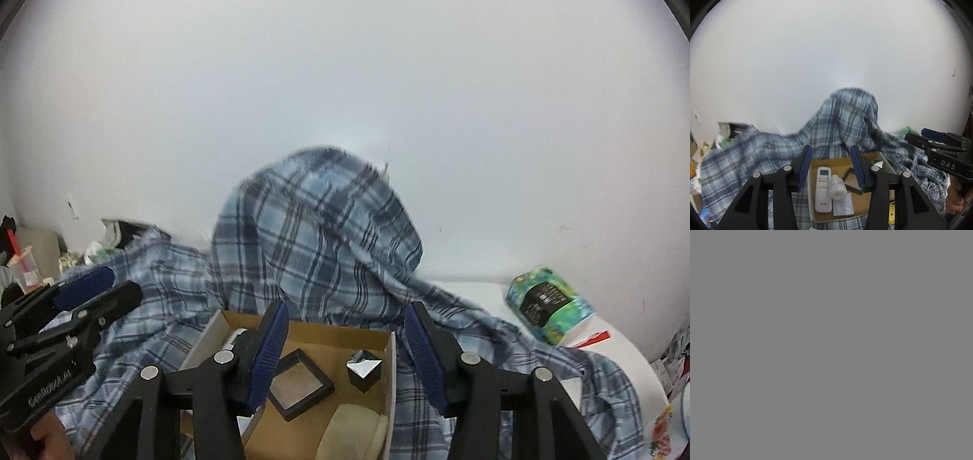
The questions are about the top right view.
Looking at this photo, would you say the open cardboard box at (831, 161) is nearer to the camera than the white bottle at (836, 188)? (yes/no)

no

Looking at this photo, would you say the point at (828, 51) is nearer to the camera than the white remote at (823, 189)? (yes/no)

no

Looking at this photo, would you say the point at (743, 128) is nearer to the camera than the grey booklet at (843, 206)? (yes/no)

no

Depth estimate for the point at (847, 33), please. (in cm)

approx. 29.7 cm

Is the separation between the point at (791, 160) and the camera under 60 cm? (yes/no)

yes

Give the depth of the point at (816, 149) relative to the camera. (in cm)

approx. 28.8 cm

